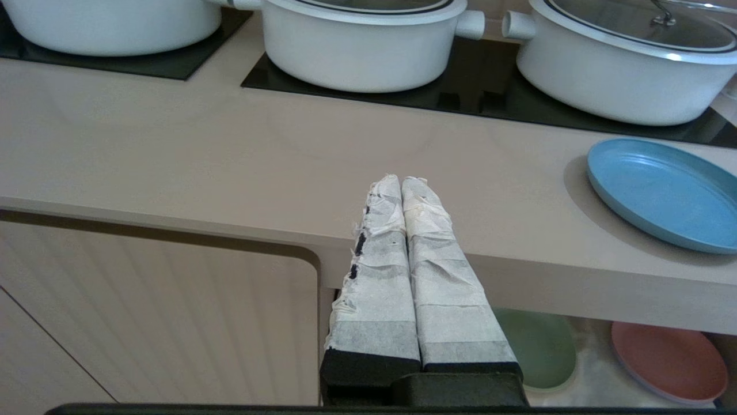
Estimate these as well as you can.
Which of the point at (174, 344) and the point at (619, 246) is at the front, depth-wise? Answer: The point at (619, 246)
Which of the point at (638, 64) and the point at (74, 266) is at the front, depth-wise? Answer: The point at (74, 266)
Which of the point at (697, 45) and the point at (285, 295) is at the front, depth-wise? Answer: The point at (285, 295)
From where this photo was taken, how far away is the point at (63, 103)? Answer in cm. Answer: 44.4 centimetres
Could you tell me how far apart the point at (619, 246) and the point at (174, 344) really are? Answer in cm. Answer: 55.0 centimetres
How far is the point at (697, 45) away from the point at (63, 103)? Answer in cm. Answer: 81.1 centimetres
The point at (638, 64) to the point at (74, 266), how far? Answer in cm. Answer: 71.8 centimetres
